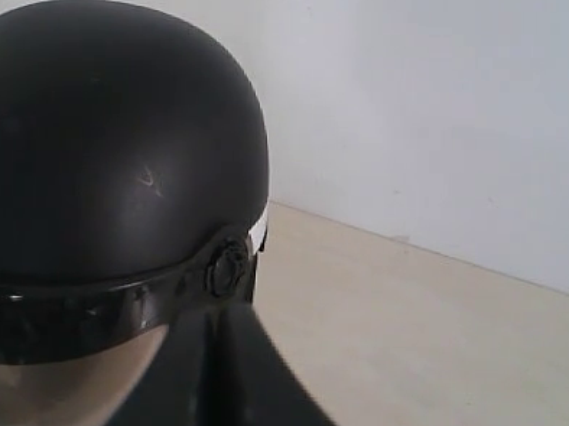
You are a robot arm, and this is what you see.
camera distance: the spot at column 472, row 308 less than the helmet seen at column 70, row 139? No
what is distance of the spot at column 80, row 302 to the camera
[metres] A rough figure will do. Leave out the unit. 0.26
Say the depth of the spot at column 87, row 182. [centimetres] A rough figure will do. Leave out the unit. 28
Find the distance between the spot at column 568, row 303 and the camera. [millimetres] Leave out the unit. 788
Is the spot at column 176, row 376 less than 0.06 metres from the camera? No
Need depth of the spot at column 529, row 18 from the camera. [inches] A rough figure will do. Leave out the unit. 26
